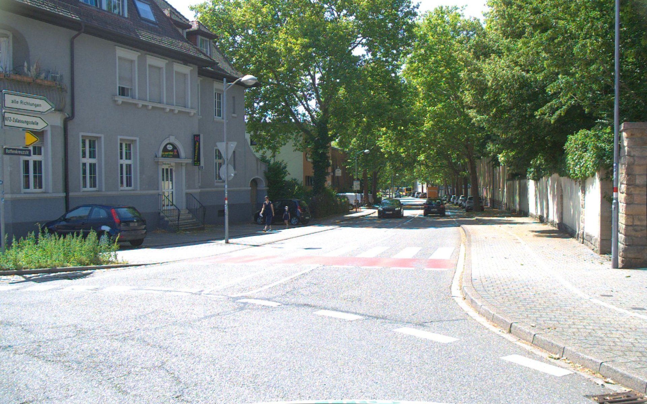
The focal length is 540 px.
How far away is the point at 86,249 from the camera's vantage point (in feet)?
43.0

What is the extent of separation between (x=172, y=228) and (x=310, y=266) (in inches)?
605

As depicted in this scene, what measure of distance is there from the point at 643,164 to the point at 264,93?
33473 millimetres

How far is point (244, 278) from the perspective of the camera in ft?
35.1

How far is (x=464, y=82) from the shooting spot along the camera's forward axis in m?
20.5

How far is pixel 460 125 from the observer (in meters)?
42.6

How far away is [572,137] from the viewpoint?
16399 millimetres

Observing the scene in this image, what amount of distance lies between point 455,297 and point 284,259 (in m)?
6.60

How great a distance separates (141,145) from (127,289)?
54.9 ft

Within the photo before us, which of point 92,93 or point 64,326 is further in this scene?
point 92,93

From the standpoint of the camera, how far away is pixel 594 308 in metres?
7.09

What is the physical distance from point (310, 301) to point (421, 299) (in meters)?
1.69

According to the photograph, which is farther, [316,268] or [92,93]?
[92,93]

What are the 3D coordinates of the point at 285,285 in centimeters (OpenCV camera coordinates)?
(-78, 149, 983)

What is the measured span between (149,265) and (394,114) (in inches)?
918

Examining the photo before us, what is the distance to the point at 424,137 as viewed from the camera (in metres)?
42.8

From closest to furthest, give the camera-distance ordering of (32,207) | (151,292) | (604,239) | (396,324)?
(396,324), (151,292), (604,239), (32,207)

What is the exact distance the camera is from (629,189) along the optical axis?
433 inches

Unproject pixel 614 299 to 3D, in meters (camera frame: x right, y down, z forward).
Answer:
(4.03, 1.35, 7.67)

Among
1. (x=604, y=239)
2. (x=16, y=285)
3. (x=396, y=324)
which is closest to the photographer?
(x=396, y=324)

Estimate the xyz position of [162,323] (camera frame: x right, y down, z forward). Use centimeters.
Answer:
(-216, 155, 708)

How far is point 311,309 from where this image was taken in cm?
774

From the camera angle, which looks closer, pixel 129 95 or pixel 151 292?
pixel 151 292
